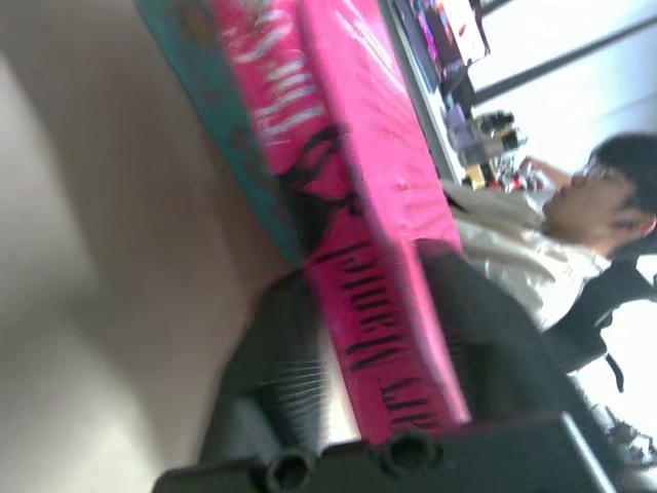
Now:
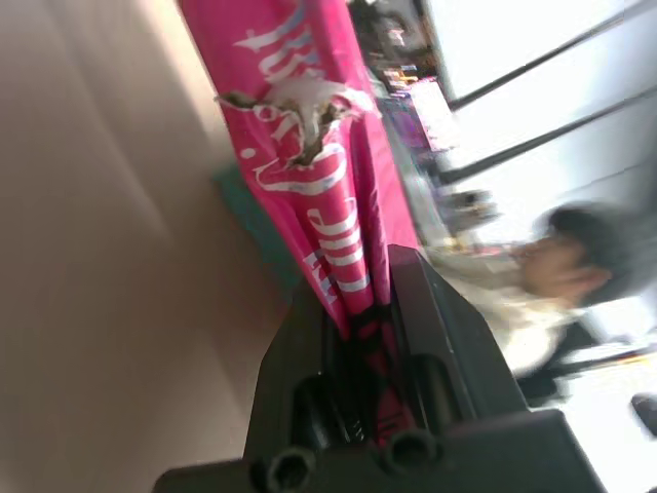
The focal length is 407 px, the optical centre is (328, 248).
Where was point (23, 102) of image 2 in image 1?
out of view
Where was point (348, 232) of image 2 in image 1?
moved
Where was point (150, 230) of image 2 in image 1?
out of view
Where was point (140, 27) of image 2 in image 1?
out of view
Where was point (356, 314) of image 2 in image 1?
moved
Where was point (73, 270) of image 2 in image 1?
out of view
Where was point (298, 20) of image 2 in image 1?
out of view
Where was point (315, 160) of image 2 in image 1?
moved
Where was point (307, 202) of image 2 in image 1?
moved
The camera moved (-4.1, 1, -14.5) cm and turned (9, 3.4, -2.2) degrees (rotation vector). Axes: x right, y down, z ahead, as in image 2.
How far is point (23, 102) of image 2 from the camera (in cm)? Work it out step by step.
Match in image 1: out of view, so can't triangulate
Depth ≈ 9.7 cm
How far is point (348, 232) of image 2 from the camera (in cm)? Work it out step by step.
Match in image 1: it moved, so can't triangulate
Depth ≈ 6.0 cm
